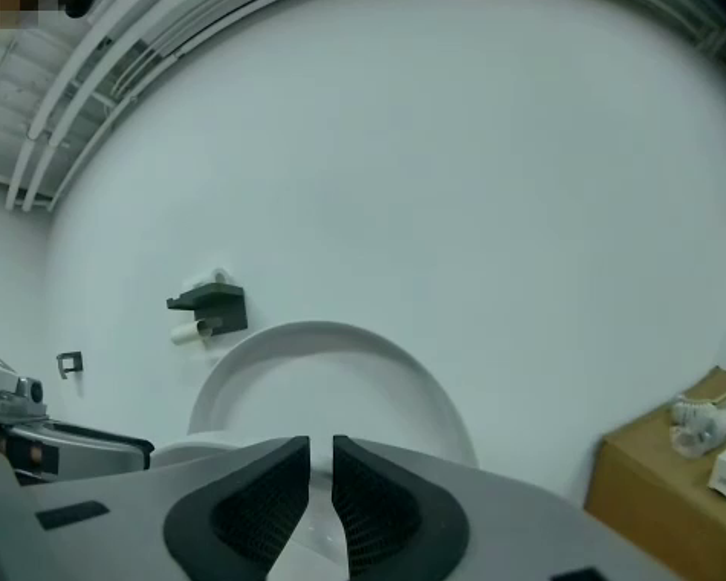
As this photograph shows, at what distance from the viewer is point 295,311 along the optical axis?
1.507 ft

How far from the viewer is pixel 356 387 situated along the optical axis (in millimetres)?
237

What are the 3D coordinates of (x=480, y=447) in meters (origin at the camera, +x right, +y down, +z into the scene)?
(0.237, 0.284, 0.370)

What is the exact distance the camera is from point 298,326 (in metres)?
0.246

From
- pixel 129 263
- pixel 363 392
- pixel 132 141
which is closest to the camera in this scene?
pixel 363 392

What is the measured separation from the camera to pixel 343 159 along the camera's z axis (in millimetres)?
501

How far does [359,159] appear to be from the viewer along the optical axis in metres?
0.494

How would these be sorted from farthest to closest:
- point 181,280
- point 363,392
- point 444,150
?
point 181,280 > point 444,150 > point 363,392

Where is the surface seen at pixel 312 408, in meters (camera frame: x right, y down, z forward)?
(-0.054, 0.134, 0.236)

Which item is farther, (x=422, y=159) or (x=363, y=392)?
(x=422, y=159)

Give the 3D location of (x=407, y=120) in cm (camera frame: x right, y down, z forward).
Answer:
(11.5, -39.4, 49.5)

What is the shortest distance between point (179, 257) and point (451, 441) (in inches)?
29.21

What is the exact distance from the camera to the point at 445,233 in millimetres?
443

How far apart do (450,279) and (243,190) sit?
1.730 ft

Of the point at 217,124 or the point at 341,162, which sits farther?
the point at 217,124

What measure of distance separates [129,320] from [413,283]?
0.904 meters

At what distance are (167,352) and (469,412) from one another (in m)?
0.771

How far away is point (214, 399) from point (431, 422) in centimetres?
26.0

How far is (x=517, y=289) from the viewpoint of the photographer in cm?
40.8

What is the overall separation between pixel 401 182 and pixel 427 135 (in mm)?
140

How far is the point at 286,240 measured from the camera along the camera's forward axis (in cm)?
48.8

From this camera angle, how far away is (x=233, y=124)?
1.928 ft

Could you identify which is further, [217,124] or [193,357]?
[217,124]
